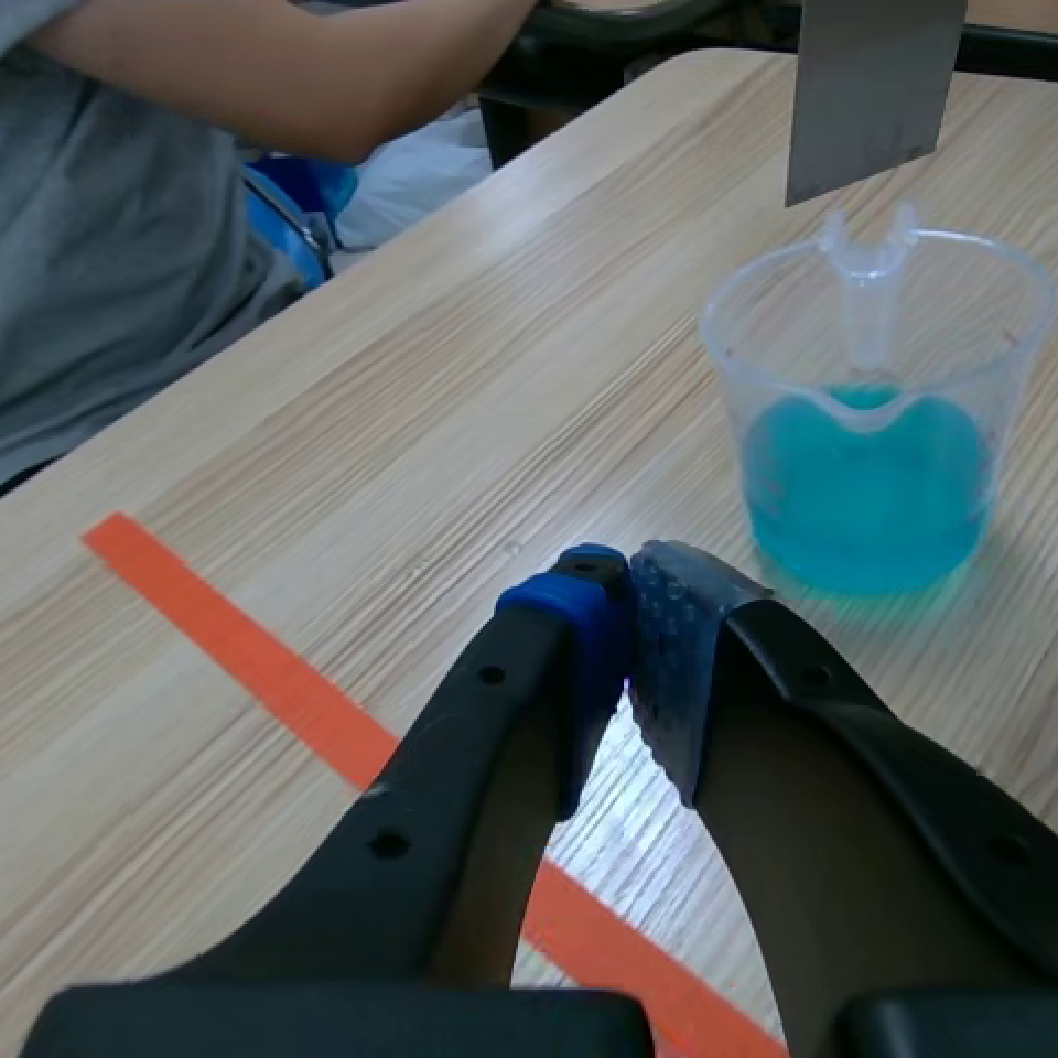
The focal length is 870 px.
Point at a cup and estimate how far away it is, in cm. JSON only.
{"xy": [873, 364], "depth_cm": 30.0}
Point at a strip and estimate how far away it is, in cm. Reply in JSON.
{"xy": [569, 924], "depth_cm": 22.6}
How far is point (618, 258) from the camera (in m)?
0.447
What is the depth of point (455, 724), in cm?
8.3
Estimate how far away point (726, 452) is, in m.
0.336
